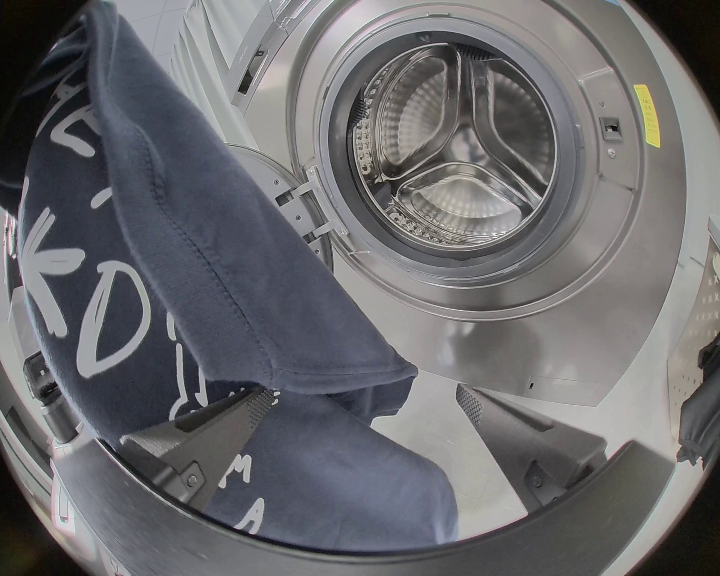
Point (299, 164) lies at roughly 12.1 in from the camera.
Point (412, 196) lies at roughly 20.9 in from the camera.
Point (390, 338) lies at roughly 18.7 in from the camera.
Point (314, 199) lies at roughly 12.8 in from the camera.
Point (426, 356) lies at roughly 16.6 in from the camera.
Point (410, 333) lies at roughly 16.0 in from the camera.
